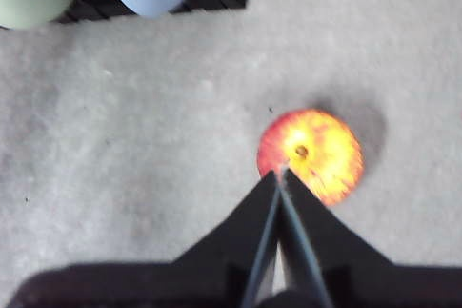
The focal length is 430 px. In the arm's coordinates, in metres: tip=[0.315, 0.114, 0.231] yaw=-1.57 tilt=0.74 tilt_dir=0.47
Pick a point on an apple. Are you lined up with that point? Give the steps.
Apple: pixel (307, 141)
Going straight down, the gripper lands at: (387, 204)
Gap right in the picture ≈ -0.043 m
Gap up in the picture ≈ 0.040 m
Picture right, in the arm's axes = (cos(yaw), sin(yaw)) = (cos(-1.57), sin(-1.57)) = (0.001, -1.000)
Picture up, in the arm's axes = (-sin(yaw), cos(yaw)) = (1.000, 0.001)
Move = gap right × picture right + gap up × picture up = -0.043 × (0.001, -1.000) + 0.040 × (1.000, 0.001) = (0.040, 0.043) m
Target = tip + move = (0.315, 0.114) + (0.040, 0.043) = (0.355, 0.157) m
Distance to move = √(0.040² + 0.043²) = 0.059 m
Lined up (within 0.02 m)? 0.059 ≥ 0.02, so no
